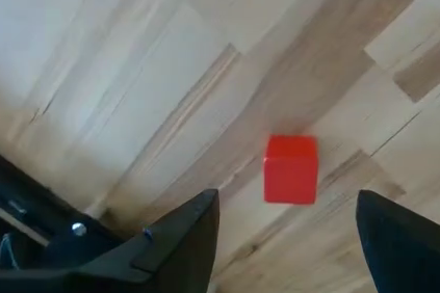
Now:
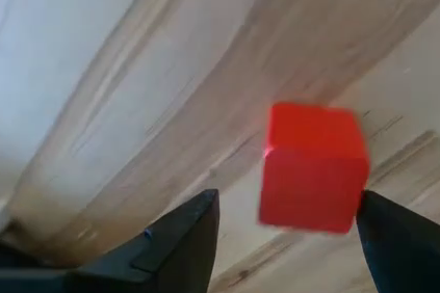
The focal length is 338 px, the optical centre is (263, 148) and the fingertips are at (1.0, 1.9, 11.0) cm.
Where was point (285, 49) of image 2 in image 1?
[276, 105]
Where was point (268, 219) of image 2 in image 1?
[269, 197]
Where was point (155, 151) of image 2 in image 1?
[202, 163]
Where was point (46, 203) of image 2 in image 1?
[131, 197]
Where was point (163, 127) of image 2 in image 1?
[207, 150]
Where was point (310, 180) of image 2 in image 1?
[290, 174]
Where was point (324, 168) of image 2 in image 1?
[296, 167]
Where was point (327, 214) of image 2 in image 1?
[301, 194]
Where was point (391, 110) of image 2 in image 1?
[336, 138]
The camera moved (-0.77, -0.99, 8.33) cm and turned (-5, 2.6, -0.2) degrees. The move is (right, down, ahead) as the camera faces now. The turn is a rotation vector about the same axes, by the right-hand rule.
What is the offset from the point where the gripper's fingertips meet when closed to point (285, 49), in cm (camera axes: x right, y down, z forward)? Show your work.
Same point in image 1: (276, 105)
Lens distortion: small
Corrected for the turn = (276, 105) rotated by (5, -2.6, 0.2) degrees = (261, 75)
Parallax in y = 75 - 49 = 26 px
Pixels from centre = 75 - 148 = -73 px
Depth = (focal length * move down - pixels from centre * move ahead) / parallax = (338 * (-0.99) - (-73) * 8.33) / 26 = (-334.62 - (-608.09)) / 26 = 273.47 / 26 = 10.5 cm
Right of the camera = (x - centre x) * depth / focal length = (285 - 263) * 10.5 / 338 = 0.7 cm
Down from the camera = (y - centre y) * depth / focal length = (49 - 148) * 10.5 / 338 = -3.1 cm
Offset = (right, down, depth) - fingertips = (0.7, -3.1, 10.5) - (1.0, 1.9, 11.0) = (-0.3, -5.0, -0.5) cm
Would closing now pinch that exact spot? no
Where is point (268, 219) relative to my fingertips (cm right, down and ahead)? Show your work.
Same point in image 1: (269, 197)
Lens distortion: small
Corrected for the turn = (269, 197) rotated by (5, -2.6, 0.2) degrees = (254, 167)
Parallax in y = 167 - 219 = -52 px
Pixels from centre = 167 - 148 = 19 px
Depth = (focal length * move down - pixels from centre * move ahead) / parallax = (338 * (-0.99) - 19 * 8.33) / (-52) = (-334.62 - 158.27) / (-52) = -492.89 / (-52) = 9.5 cm
Right of the camera = (x - centre x) * depth / focal length = (268 - 263) * 9.5 / 338 = 0.1 cm
Down from the camera = (y - centre y) * depth / focal length = (219 - 148) * 9.5 / 338 = 2.0 cm
Offset = (right, down, depth) - fingertips = (0.1, 2.0, 9.5) - (1.0, 1.9, 11.0) = (-0.9, 0.1, -1.5) cm
Would closing now pinch that exact spot? yes
